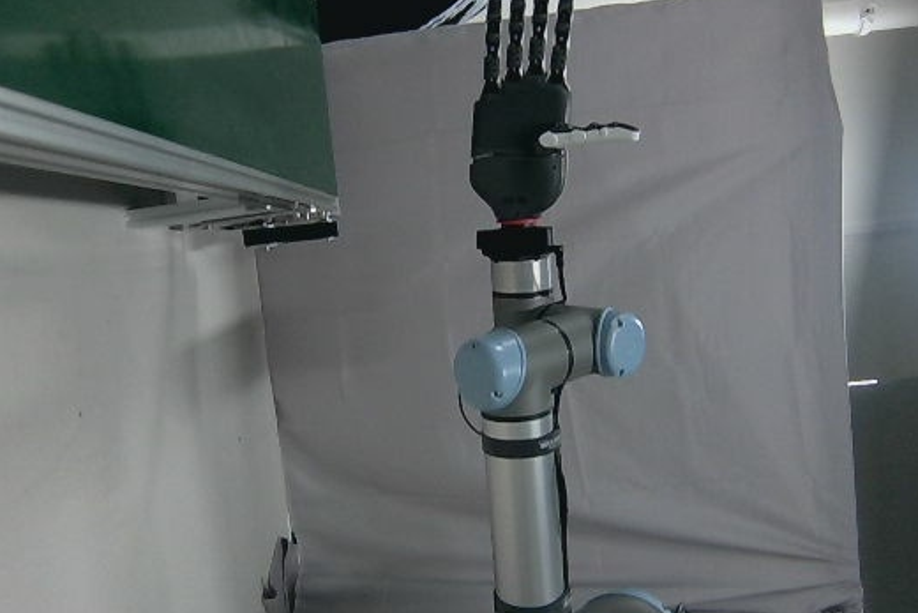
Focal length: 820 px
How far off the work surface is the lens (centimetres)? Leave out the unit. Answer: 19.2
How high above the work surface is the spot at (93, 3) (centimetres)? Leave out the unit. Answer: 0.0
